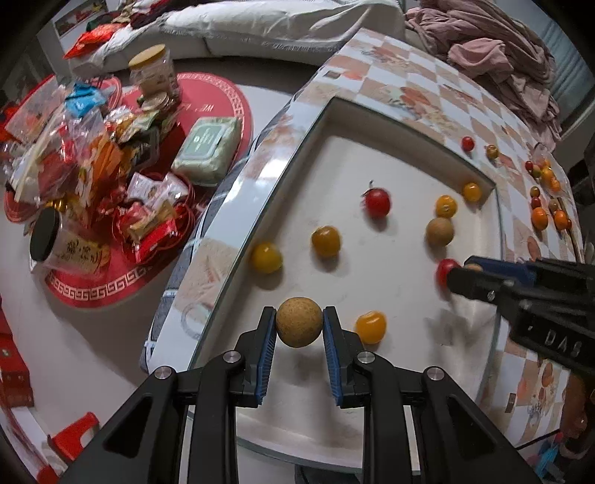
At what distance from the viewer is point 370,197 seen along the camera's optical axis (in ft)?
0.560

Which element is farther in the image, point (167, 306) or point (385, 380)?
point (167, 306)

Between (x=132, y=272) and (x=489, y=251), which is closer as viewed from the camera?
(x=489, y=251)

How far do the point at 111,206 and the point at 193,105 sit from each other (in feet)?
1.176

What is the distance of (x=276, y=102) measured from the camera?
956mm

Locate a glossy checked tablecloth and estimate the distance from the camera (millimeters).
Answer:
(420, 74), 296 millimeters

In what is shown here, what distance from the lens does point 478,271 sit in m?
0.110

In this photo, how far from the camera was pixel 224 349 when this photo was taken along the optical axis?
0.146m

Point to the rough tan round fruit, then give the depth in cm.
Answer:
(299, 322), 10.8 cm

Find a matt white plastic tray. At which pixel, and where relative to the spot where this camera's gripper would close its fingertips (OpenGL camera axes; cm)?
(391, 156), offset (9.5, 13.7, -8.0)

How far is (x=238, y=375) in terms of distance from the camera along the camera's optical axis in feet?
0.242

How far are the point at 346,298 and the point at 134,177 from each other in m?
0.420

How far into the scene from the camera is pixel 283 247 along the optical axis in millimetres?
171

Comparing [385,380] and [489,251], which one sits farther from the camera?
[489,251]

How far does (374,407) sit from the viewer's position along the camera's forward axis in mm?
54

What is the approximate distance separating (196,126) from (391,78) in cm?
37.7

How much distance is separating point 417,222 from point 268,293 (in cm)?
14.3

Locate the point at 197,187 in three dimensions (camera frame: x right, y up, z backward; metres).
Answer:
(-0.185, 0.120, -0.372)

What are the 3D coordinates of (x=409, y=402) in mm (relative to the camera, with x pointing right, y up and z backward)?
(39, -53, -63)

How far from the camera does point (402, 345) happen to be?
154 millimetres
